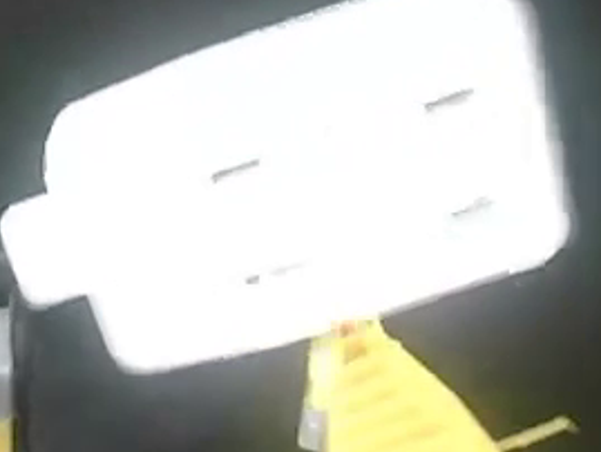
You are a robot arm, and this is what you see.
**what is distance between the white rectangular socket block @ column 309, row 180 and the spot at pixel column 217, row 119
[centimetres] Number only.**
1.1

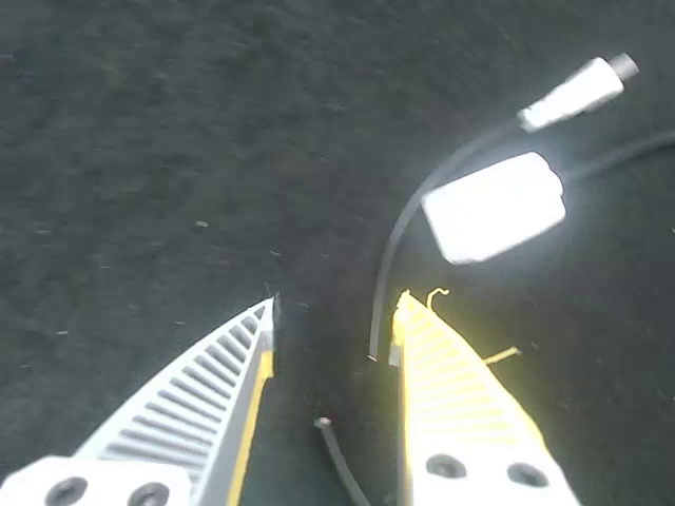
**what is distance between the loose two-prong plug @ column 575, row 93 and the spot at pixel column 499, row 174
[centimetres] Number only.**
5.6

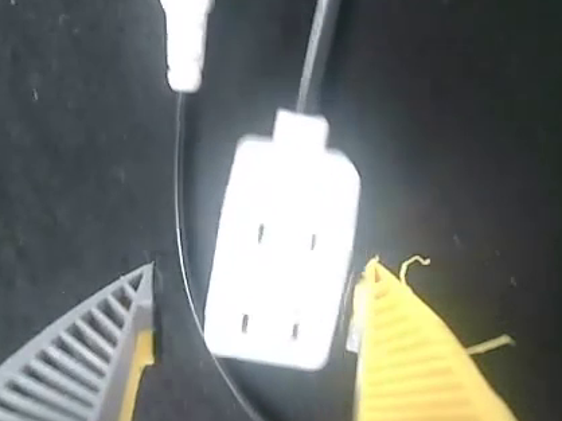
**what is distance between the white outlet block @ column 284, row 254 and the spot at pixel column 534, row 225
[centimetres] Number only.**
6.4

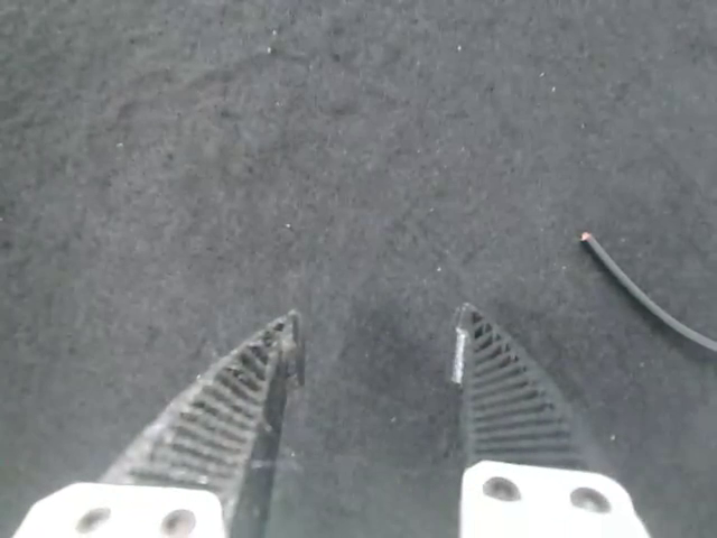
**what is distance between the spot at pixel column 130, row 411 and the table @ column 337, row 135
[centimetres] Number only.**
10.1

